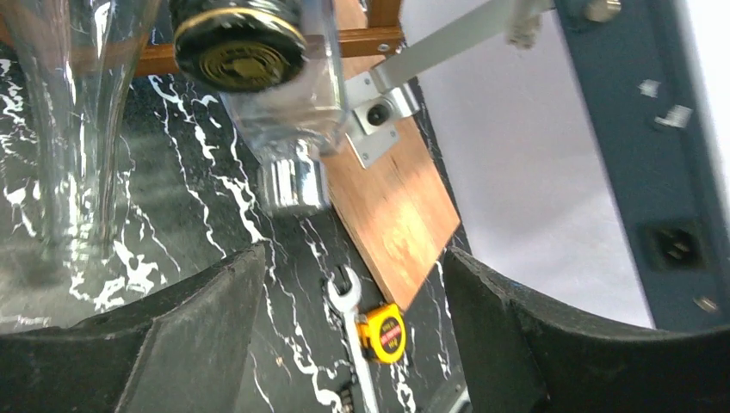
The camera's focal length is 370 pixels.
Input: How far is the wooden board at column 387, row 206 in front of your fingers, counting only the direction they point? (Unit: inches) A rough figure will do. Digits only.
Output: 9
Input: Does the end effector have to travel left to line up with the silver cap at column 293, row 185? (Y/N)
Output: Y.
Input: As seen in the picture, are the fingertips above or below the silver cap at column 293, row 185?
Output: Below.
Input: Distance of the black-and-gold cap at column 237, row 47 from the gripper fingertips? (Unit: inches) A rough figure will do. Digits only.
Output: 4
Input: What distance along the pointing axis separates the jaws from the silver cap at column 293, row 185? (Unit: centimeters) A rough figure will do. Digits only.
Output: 4
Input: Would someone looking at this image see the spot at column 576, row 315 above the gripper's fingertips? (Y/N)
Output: N.
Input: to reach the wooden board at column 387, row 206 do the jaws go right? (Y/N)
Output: Y.
